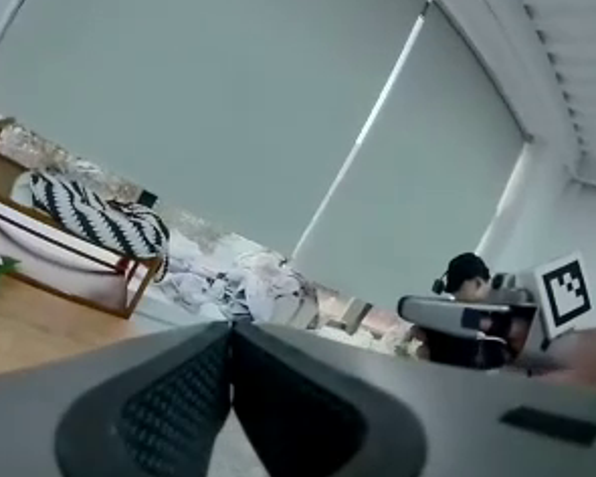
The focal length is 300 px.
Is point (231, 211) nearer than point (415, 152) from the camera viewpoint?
Yes

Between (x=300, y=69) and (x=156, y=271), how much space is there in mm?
1102

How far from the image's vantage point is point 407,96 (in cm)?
166.0

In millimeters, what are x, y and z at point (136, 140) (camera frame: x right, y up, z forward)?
(-671, 398, 1105)

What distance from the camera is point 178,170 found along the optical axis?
1.241 m

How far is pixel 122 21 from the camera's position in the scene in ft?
2.883

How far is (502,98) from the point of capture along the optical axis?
83.50 inches

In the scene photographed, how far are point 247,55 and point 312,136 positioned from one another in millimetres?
511

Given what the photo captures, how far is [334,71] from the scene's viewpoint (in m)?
1.394

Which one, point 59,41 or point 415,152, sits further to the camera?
point 415,152

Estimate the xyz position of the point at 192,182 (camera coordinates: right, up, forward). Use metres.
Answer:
(-0.469, 0.243, 1.293)

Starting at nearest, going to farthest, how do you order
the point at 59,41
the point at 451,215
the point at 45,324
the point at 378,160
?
the point at 45,324 < the point at 59,41 < the point at 378,160 < the point at 451,215

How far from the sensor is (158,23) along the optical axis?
94.8 centimetres

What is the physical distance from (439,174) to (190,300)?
1.746m

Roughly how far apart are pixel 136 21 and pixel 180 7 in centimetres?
20.1

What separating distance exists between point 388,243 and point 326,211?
1.901ft

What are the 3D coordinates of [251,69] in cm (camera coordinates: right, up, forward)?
(-18.7, 74.7, 120.6)

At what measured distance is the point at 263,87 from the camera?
126.5cm

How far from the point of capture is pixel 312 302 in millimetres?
1672

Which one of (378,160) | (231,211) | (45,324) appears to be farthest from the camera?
(378,160)

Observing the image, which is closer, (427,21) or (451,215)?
(427,21)

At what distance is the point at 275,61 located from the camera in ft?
4.072

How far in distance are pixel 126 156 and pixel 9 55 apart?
0.671m
